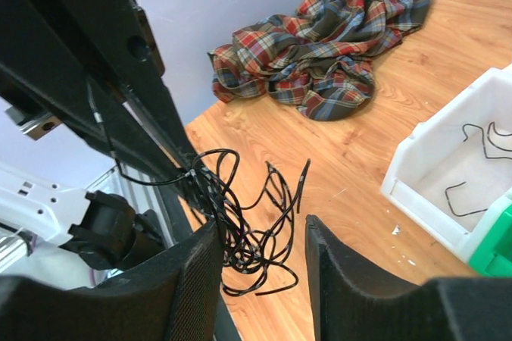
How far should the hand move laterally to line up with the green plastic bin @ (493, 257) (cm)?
Right: 19.5cm
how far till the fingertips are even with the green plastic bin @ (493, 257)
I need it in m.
0.052m
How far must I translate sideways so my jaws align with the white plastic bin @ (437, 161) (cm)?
Right: 20.0cm
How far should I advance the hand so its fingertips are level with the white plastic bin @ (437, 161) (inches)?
7.7in
